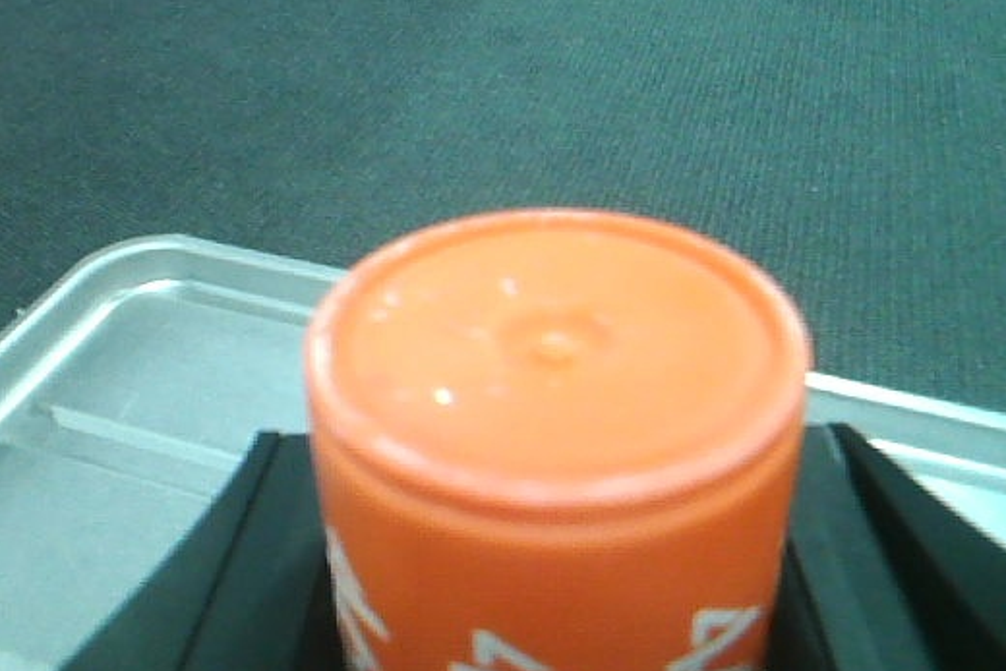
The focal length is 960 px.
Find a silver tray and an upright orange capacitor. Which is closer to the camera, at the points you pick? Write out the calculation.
Silver tray: pixel (95, 379), depth: about 18.3 cm
Upright orange capacitor: pixel (560, 436), depth: about 7.1 cm
Comparison: 7.1 < 18.3
Closer: upright orange capacitor
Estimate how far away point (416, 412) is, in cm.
7.3
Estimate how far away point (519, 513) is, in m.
0.07
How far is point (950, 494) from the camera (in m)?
0.17
